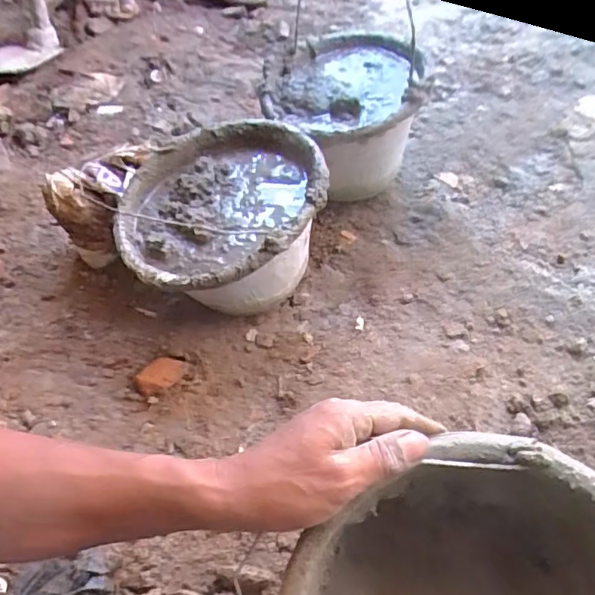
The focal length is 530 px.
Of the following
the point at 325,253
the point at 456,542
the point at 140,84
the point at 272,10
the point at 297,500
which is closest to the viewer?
the point at 297,500

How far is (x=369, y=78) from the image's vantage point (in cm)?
72.2

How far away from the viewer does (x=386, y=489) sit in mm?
336

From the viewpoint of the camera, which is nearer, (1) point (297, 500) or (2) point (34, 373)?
(1) point (297, 500)

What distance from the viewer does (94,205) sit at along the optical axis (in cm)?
63.9

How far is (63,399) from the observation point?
62.8 centimetres

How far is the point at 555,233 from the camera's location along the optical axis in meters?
0.74

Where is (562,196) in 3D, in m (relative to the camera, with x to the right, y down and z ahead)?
(0.398, -0.151, 0.791)

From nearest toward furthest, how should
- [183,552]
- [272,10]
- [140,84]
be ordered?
[183,552]
[140,84]
[272,10]

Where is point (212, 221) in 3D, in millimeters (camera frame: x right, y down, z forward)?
(-94, -84, 585)

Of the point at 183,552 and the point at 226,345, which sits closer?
the point at 183,552

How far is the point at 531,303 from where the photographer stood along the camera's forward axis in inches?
25.77

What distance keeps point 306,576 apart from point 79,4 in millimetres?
1544

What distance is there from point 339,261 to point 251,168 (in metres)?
0.18

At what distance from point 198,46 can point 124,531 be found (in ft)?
3.70

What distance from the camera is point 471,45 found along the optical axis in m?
1.15

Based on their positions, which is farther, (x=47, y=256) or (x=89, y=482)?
(x=47, y=256)

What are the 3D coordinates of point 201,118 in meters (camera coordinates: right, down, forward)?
(-0.185, -0.347, 1.022)

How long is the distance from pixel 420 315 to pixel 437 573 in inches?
11.91

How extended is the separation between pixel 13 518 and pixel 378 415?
0.22m

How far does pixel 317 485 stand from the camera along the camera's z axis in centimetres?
28.8

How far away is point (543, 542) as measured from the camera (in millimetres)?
400

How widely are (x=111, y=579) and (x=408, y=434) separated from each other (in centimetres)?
31.2
